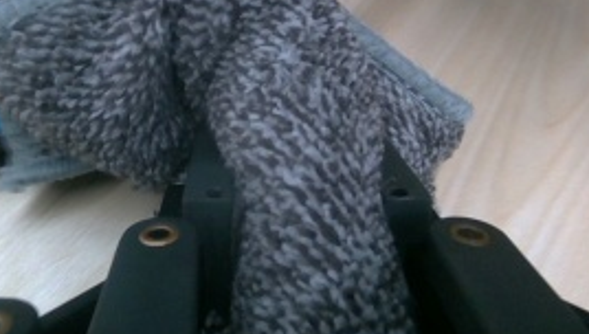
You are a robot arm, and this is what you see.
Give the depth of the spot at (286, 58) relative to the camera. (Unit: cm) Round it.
8 centimeters
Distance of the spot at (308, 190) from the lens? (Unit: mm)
71 millimeters
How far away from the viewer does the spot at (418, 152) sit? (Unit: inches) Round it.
4 inches
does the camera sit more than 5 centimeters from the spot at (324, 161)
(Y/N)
Y
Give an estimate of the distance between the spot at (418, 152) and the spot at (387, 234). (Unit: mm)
35 millimeters
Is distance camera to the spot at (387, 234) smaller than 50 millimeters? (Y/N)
N
